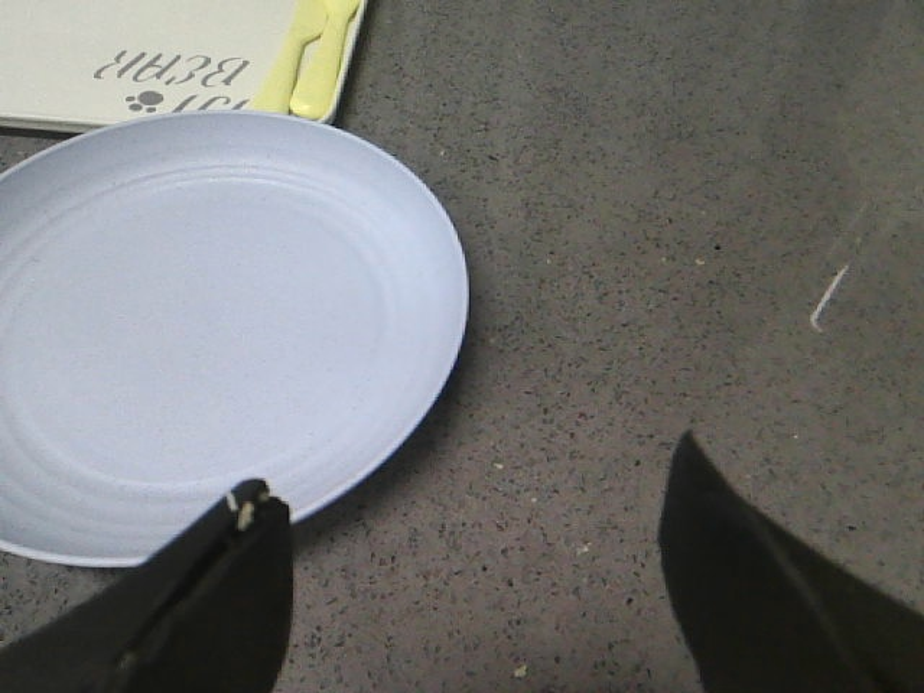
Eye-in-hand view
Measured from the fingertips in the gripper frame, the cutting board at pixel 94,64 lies 21.6 cm to the left, 6.9 cm up and 34.3 cm forward.
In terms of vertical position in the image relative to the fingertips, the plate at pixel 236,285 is further up.
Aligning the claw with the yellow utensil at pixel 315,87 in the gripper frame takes 8.5 cm to the left and 5.8 cm up.
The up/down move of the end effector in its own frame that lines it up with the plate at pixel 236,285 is 2.3 cm down.
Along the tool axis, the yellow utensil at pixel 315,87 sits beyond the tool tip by 32.4 cm.
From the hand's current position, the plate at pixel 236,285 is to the left.
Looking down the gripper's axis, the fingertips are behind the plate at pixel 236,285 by 20.9 cm.
